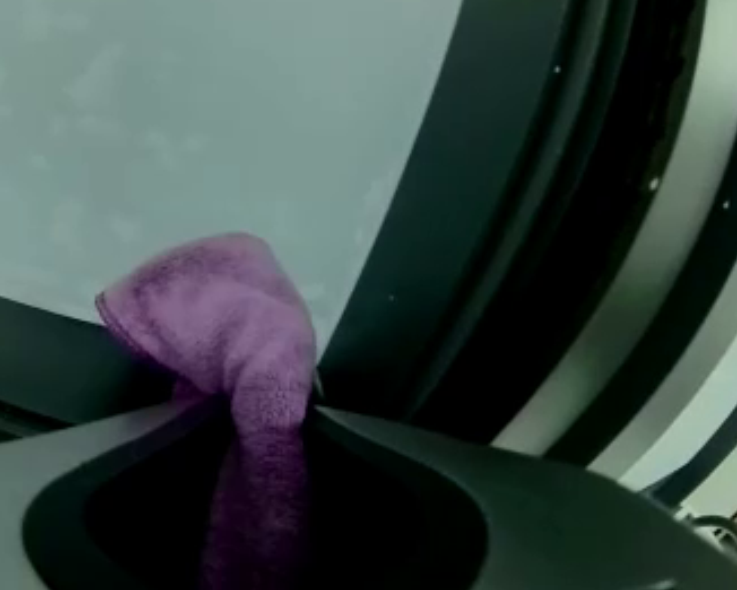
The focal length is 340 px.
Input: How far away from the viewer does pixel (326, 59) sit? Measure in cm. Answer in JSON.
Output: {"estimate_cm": 9}
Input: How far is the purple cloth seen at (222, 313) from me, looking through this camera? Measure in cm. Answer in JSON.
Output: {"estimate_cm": 10}
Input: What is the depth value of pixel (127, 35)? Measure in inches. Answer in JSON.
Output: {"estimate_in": 3}
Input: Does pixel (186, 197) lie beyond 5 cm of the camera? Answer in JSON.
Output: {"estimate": true}
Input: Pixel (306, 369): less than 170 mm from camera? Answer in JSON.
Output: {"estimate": true}
